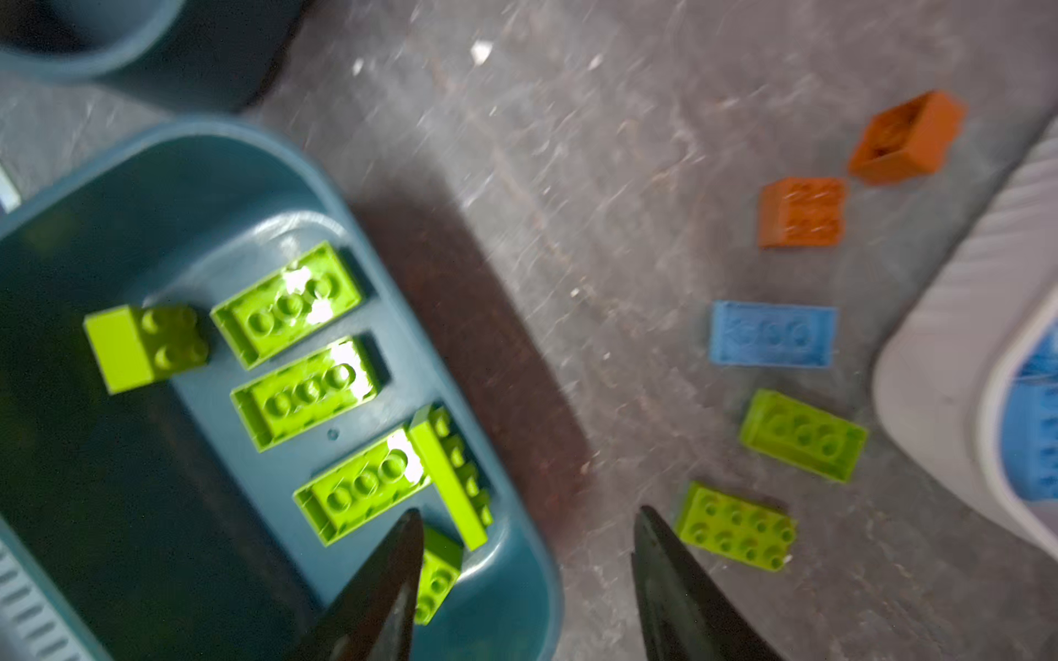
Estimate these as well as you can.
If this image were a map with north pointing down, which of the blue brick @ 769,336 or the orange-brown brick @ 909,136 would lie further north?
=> The blue brick.
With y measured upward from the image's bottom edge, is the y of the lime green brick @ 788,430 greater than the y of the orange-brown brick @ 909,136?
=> No.
